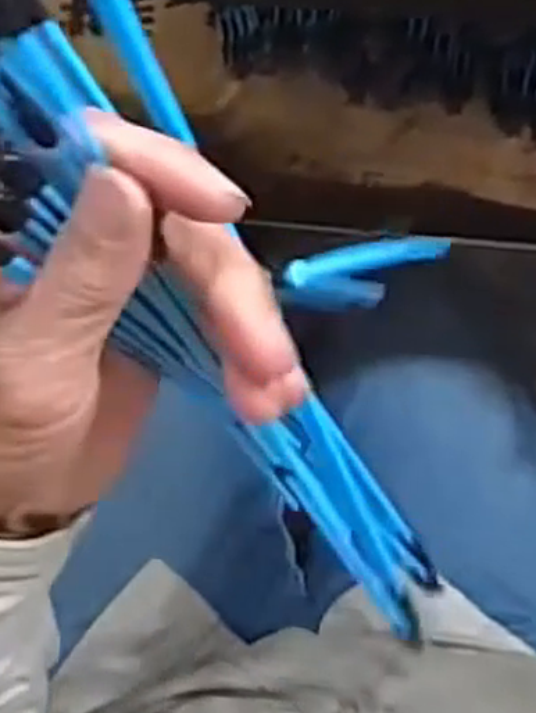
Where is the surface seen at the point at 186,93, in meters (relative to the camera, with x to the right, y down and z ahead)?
(-0.076, -0.246, 0.945)

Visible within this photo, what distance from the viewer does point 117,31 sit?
0.722ft

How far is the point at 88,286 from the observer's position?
0.737ft

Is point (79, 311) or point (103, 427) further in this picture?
point (103, 427)

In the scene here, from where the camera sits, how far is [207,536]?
566 millimetres

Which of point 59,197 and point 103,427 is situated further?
point 103,427

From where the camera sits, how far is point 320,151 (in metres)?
1.001

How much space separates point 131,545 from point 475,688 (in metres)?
0.195

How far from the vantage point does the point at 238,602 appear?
22.40 inches

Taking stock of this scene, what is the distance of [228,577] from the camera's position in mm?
569

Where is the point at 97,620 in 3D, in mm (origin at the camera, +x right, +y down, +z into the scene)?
(-89, 137, 535)

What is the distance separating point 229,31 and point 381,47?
0.166 meters

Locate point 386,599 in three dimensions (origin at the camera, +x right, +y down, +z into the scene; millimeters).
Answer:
(39, 83, 363)

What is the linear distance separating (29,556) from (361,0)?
2.249 feet

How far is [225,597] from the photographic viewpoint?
0.568m

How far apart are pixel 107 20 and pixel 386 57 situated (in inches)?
25.32

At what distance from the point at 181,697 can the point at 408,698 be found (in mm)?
107

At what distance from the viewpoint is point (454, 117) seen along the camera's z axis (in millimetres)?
977

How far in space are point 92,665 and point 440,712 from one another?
0.190m

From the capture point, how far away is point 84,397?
24.1cm
